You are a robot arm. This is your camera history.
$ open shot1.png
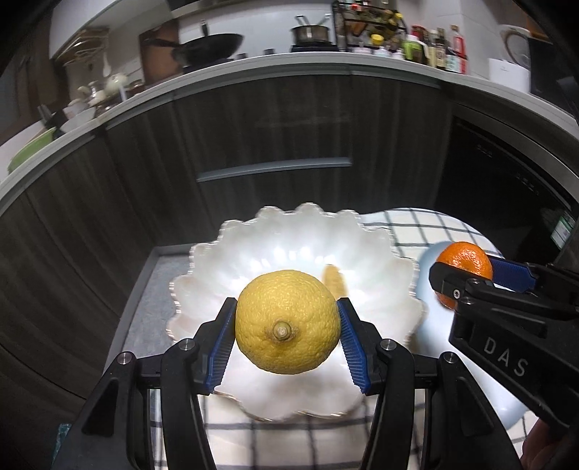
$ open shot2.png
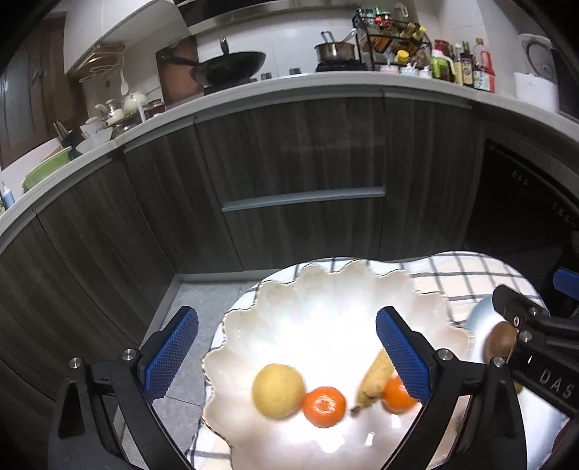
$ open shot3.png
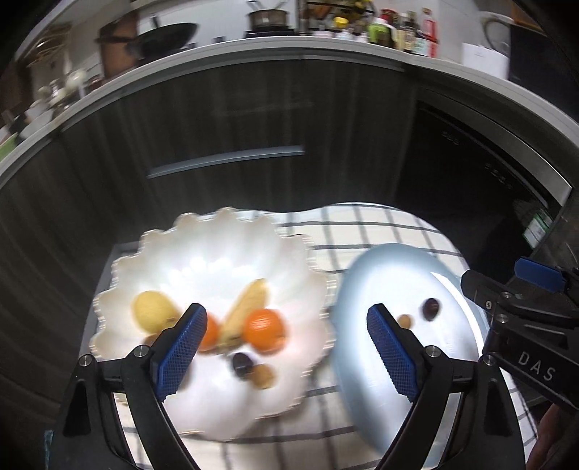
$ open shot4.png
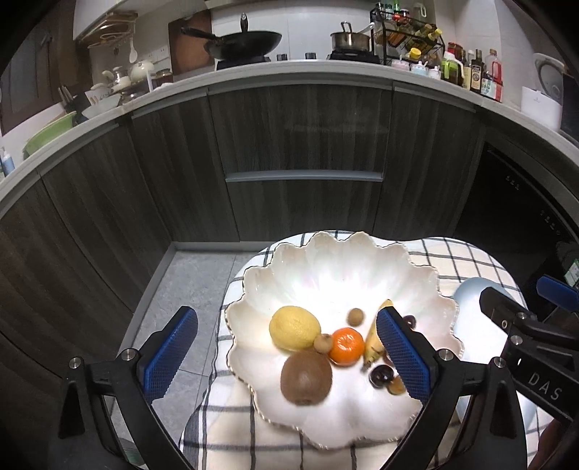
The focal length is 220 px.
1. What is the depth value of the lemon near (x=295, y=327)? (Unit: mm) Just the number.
237
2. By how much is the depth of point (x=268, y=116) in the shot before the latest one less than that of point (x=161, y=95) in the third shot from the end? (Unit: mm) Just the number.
328
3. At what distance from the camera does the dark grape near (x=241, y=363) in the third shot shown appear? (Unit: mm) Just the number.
204
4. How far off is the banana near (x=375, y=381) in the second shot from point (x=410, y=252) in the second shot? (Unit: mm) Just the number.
819
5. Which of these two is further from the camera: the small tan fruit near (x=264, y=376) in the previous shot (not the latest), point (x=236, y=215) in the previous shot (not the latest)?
point (x=236, y=215) in the previous shot (not the latest)
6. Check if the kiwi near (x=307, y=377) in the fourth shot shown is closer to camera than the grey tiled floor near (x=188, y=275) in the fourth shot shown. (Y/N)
Y
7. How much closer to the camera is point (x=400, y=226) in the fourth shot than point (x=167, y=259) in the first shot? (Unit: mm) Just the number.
215
